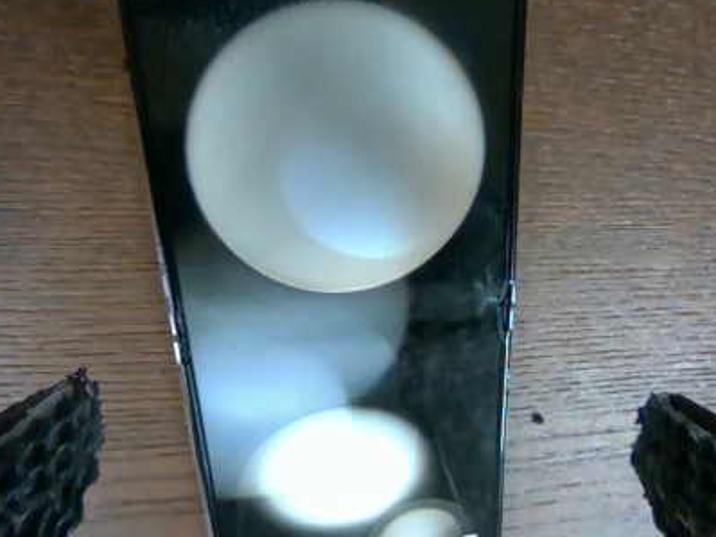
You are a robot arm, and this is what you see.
The tool-frame vertical offset from the gripper line to the phone at (322, 4) comes out to 6.1 centimeters up.
Looking through the camera, the phone at (322, 4) is about 10.1 centimeters away.
